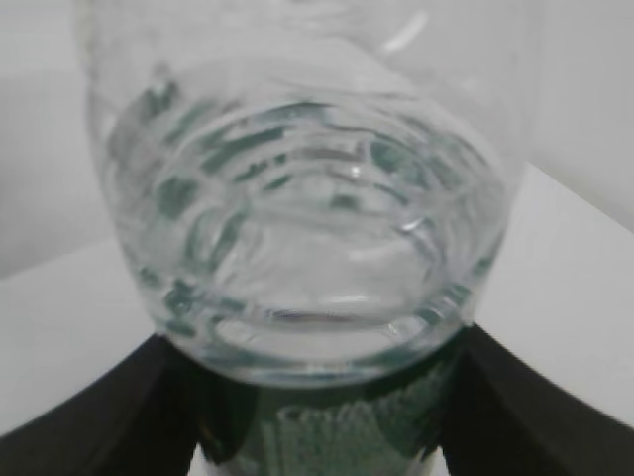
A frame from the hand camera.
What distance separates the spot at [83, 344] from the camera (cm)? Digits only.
21.9
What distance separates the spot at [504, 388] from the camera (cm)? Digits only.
8.2
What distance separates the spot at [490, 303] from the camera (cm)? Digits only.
29.3
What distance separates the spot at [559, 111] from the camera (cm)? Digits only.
37.9
